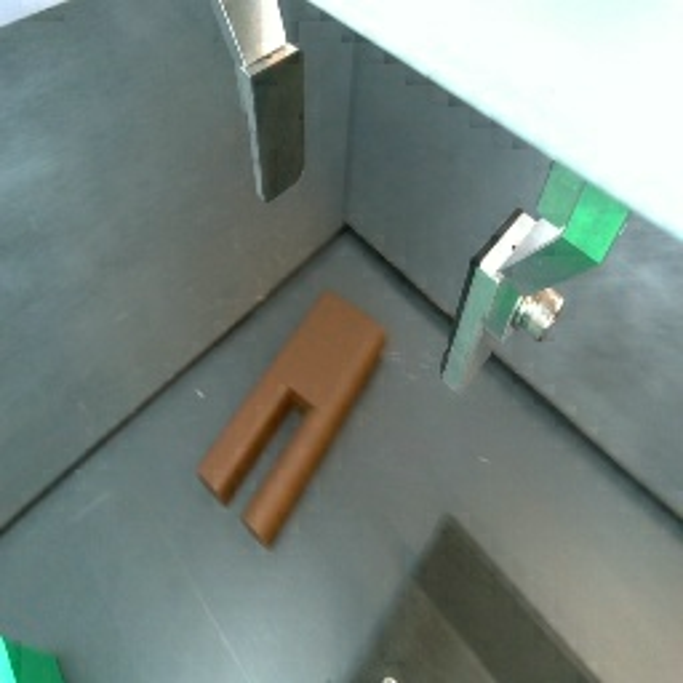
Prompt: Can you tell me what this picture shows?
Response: A brown piece with two prongs lies on the floor of a grey bin, with metal gripper fingers reaching in from above.

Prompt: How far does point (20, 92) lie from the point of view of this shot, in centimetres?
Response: 27.6

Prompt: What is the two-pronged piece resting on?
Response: The grey bin floor

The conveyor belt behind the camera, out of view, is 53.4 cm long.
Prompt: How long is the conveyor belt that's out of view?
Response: 53.4 cm

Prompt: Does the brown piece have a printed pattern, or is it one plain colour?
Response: One plain colour

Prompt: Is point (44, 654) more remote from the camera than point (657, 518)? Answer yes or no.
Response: No

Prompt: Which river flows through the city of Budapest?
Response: The Danube

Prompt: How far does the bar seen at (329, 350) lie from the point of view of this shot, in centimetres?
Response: 32.4

